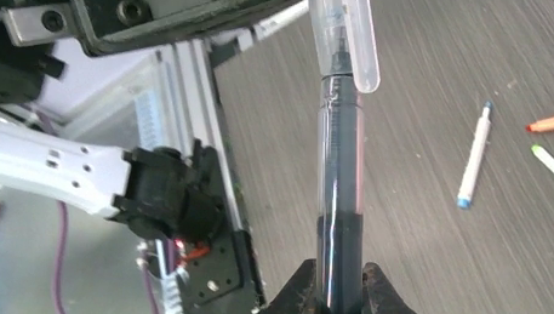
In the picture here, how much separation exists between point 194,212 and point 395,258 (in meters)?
0.23

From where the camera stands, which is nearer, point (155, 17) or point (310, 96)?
point (155, 17)

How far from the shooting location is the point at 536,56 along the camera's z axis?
0.51 m

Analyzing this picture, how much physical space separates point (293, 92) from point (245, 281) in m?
0.24

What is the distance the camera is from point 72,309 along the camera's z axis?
2.419 ft

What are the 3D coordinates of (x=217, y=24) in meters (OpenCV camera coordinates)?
(-0.014, -0.032, 0.137)

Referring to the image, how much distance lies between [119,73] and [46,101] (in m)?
0.13

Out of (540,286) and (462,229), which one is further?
(462,229)

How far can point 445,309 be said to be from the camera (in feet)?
1.53

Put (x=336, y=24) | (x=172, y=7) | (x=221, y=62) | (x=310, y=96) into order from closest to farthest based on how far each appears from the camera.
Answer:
(x=336, y=24)
(x=172, y=7)
(x=310, y=96)
(x=221, y=62)

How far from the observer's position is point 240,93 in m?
0.72

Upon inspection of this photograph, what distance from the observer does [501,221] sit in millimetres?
471

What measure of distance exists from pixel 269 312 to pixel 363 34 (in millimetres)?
61

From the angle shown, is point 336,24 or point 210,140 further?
point 210,140

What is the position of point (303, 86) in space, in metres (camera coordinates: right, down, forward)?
(0.036, -0.087, 0.668)

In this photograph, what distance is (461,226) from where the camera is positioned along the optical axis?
0.49 metres

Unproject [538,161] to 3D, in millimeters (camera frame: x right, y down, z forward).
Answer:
(249, 4, 472)

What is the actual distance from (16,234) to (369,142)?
59.4 centimetres

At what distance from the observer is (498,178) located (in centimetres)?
48.7

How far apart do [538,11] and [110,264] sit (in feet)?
2.00

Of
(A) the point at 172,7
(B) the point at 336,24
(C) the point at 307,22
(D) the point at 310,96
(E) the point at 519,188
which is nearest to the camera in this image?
(B) the point at 336,24

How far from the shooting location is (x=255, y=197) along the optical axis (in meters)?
0.64

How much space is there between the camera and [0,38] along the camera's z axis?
26.5 cm
